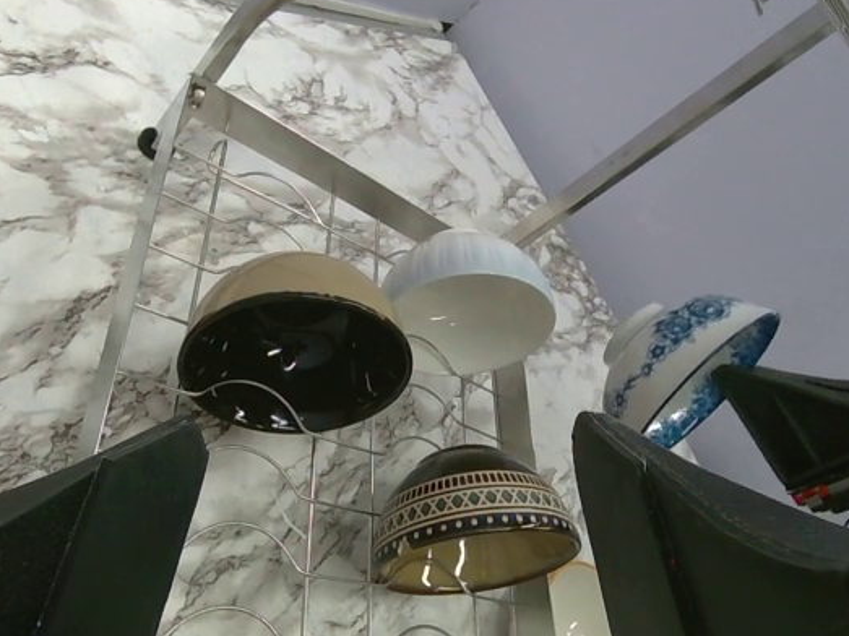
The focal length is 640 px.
- Which is closest to the gripper fingers — the dark patterned bowl at [474, 518] or the white bowl at [471, 297]? Return JSON.
- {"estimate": "dark patterned bowl"}
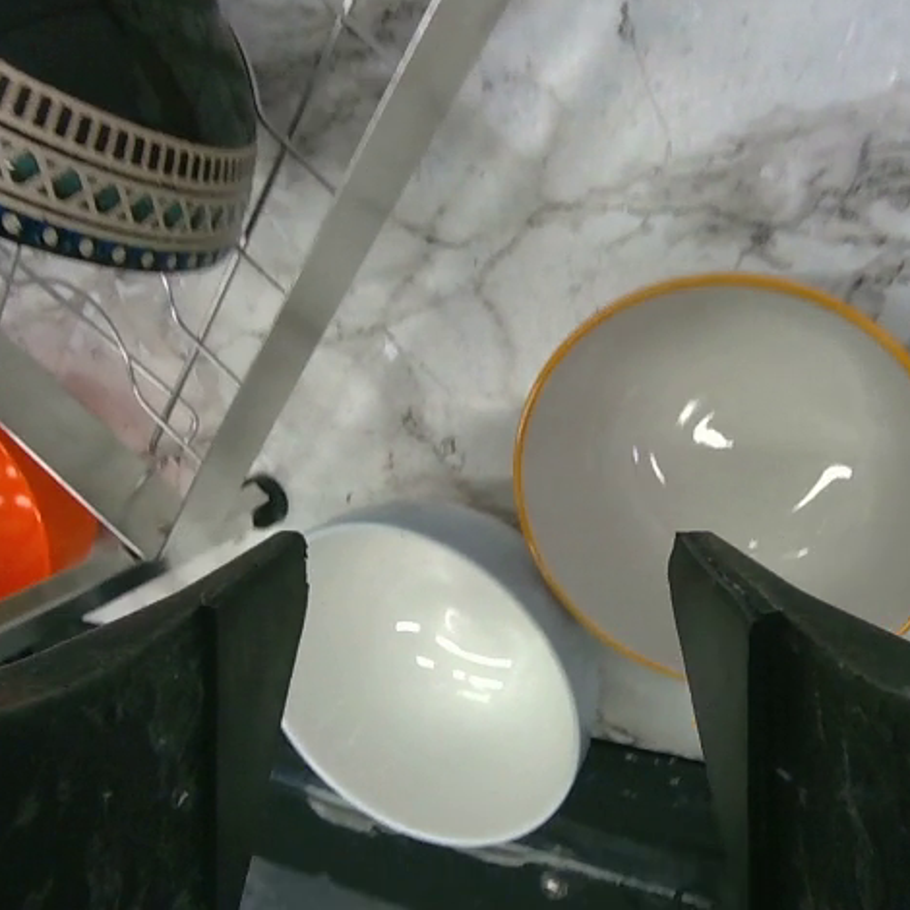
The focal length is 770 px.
- Which is closest to the gripper fingers — the rack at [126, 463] or the white bowl at [742, 407]? Return JSON.
- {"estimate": "white bowl"}
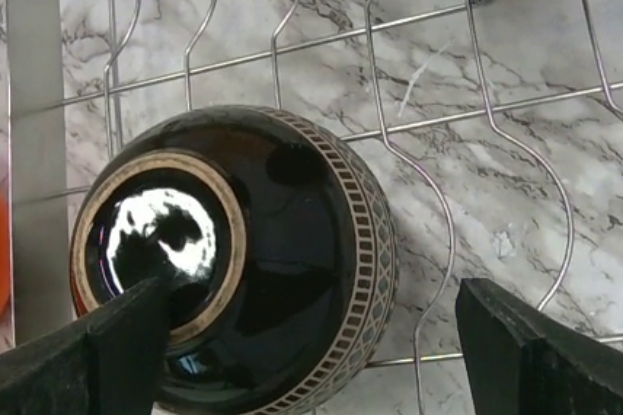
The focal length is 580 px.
- Which is closest to the gripper fingers — the rack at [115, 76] or the dark patterned bowl at [242, 206]? Return JSON.
- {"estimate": "dark patterned bowl"}
